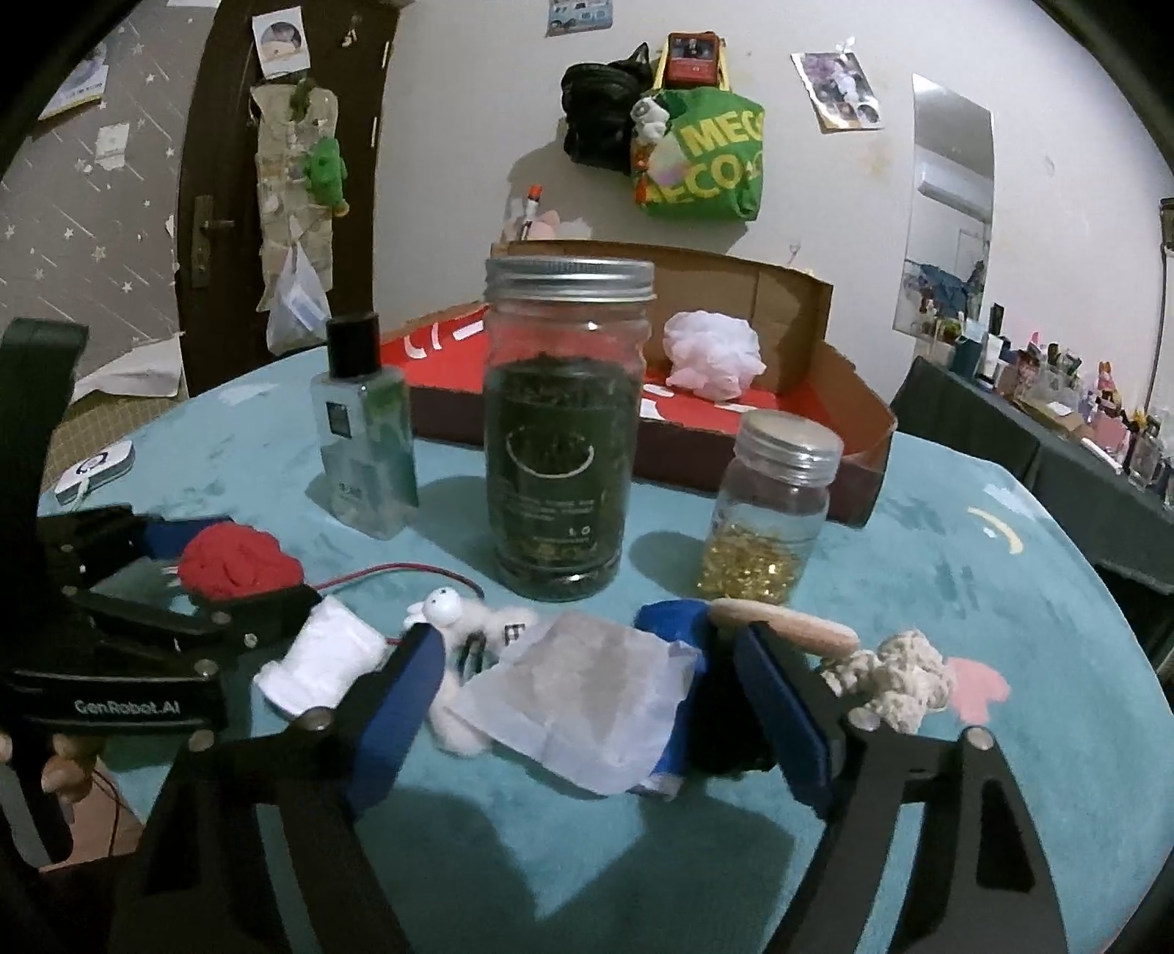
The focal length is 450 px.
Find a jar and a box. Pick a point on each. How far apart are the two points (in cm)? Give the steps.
Jar: at (564, 323), depth ~ 12.2 cm
Box: at (687, 435), depth ~ 23.3 cm
Gap in the image plane ~ 6.1 cm
Depth gap = 23.3 - 12.2 = 11.1 cm
Straight-line distance = sqrt(gap in the image plane**2 + depth gap**2) = sqrt(6.1**2 + 11.1**2) = 12.7 cm
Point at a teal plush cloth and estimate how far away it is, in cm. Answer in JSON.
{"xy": [486, 853], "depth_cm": 9.0}
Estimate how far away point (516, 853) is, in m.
0.09
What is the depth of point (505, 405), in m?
0.14
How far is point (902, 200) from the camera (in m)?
0.79
